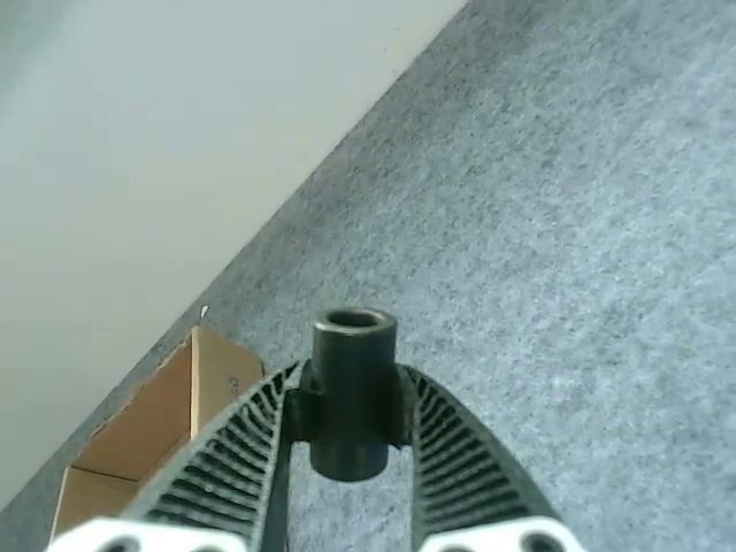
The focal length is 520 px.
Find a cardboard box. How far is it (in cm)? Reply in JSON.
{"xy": [208, 370], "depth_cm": 29.9}
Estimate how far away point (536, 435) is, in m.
0.194
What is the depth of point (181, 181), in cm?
41.8
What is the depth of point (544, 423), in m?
0.194
